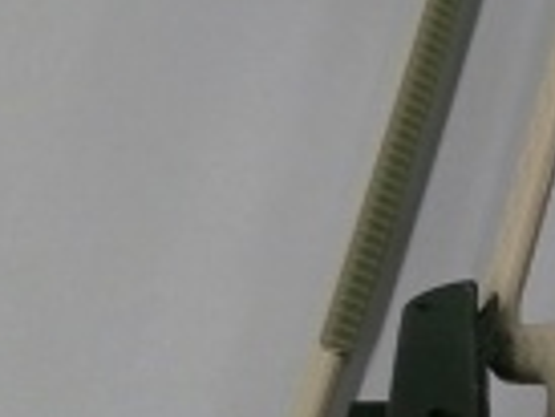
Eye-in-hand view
What's the distance from my viewpoint to point (x=484, y=232), in centimetres? Roughly is fine.
Answer: 15
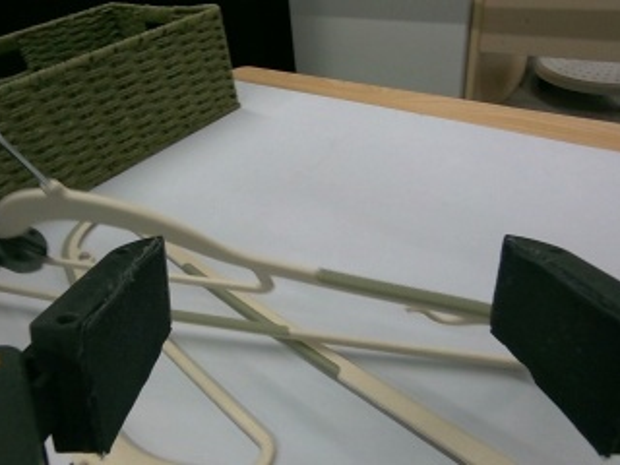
What's the distance from my viewpoint to point (x=276, y=372), in centimetres? Roughly is fine.
Answer: 24
